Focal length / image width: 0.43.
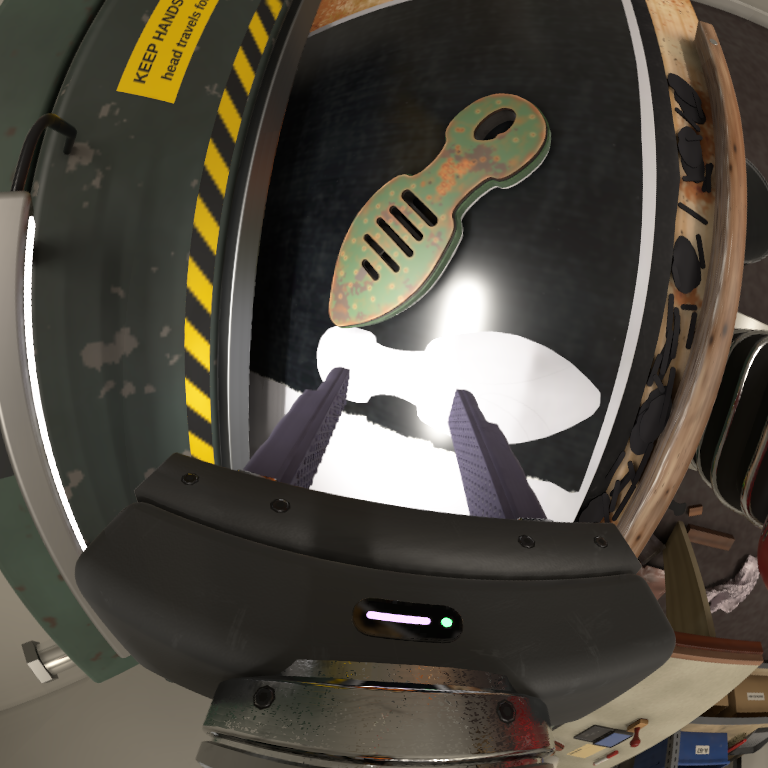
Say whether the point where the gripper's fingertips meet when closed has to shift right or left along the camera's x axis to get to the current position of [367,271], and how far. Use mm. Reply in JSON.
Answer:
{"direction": "left", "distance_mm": 24}

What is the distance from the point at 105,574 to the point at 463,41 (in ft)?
1.347

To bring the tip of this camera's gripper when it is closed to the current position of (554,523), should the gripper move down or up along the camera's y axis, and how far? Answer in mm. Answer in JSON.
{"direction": "down", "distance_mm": 30}

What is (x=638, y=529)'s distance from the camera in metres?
0.191

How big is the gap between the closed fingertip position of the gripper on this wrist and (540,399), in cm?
11.0

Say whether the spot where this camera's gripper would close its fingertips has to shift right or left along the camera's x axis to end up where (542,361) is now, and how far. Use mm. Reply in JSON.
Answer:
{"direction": "right", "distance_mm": 107}

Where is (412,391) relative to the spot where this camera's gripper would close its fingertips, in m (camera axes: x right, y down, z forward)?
(0.015, -0.001, 0.084)

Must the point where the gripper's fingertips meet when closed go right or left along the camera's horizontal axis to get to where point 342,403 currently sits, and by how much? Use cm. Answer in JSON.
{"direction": "left", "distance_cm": 3.4}

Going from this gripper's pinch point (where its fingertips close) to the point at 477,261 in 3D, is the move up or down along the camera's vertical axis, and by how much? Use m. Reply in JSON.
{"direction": "up", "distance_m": 0.102}

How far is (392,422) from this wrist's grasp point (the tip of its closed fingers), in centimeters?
10.3

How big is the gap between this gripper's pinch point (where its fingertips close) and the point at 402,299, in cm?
9.0

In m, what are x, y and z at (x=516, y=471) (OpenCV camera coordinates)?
(0.052, 0.034, 0.119)

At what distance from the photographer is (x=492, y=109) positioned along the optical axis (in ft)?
0.605

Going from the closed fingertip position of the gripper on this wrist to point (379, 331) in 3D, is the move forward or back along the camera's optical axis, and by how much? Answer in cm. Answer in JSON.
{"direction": "forward", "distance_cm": 9.0}

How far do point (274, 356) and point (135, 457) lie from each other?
0.205m

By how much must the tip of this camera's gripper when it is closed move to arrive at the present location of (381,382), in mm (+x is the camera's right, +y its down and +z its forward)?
(-13, -9, 100)

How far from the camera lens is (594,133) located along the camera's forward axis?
163mm

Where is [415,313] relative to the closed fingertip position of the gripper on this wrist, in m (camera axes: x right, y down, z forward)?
(0.016, -0.067, 0.067)

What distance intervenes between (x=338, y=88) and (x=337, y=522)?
1.384 feet

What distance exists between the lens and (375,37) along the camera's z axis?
0.759ft
